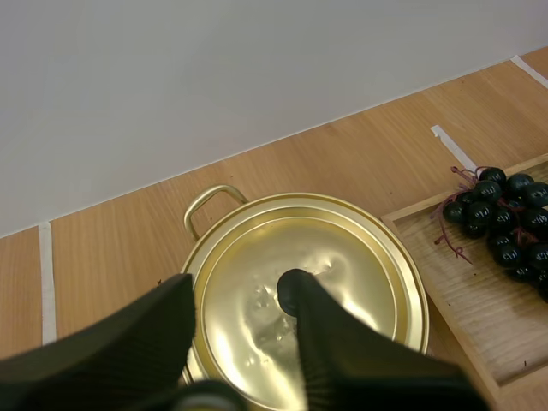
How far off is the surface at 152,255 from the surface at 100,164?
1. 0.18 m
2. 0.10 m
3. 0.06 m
2
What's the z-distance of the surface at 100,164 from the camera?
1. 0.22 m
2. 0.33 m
2
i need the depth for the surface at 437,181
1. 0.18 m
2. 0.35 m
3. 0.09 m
2
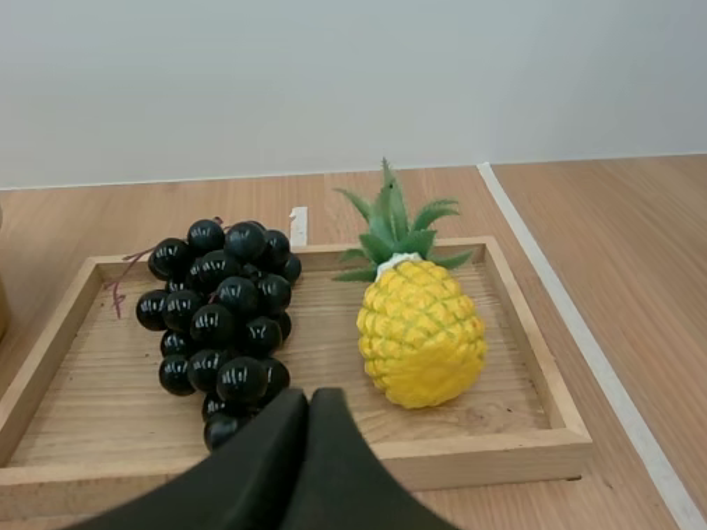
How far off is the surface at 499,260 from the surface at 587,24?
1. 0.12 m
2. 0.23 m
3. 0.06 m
2
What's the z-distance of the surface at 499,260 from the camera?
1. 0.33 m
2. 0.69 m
1
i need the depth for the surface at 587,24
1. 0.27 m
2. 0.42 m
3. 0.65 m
2
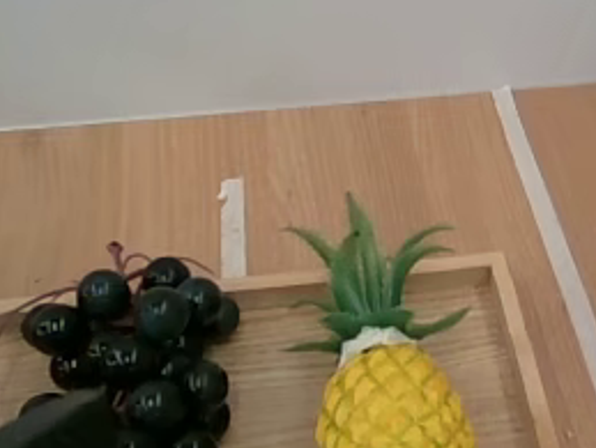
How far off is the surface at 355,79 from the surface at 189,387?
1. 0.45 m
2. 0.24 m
2
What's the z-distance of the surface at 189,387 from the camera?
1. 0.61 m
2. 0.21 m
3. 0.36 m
3
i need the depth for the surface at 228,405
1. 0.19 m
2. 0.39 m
2
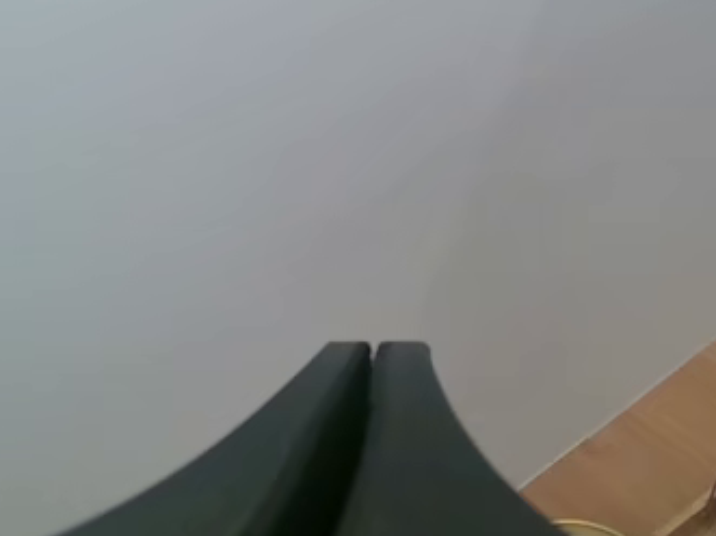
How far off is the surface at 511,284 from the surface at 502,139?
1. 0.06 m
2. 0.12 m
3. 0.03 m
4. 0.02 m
2
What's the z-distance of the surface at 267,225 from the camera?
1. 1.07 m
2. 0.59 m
2
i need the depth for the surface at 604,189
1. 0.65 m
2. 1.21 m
1
